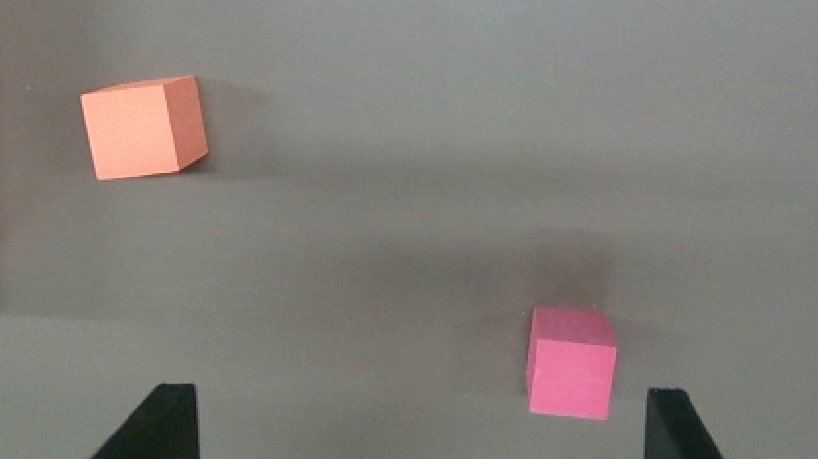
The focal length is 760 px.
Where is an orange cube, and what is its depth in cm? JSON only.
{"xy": [146, 128], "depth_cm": 52.8}
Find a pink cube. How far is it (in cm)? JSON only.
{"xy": [573, 340], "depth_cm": 55.2}
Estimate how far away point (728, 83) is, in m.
0.574
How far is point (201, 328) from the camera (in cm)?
61.8
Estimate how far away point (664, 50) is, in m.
0.571
